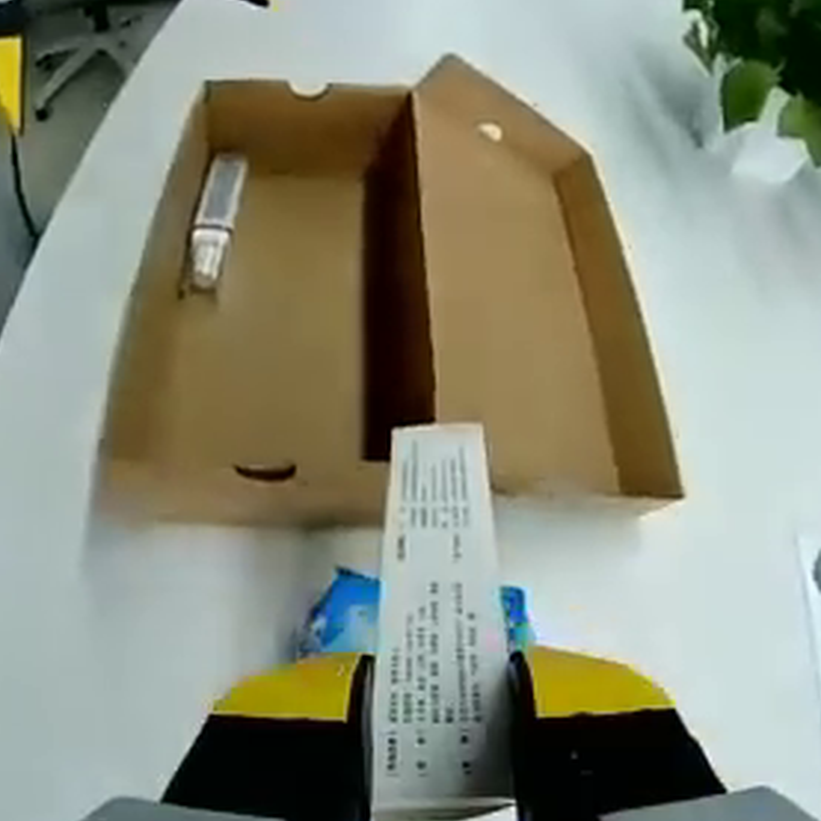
The estimated width of the slim white carton at column 440, row 615 is 2.7 cm.
The distance between the lens and the slim white carton at column 440, row 615 is 12.7 cm.
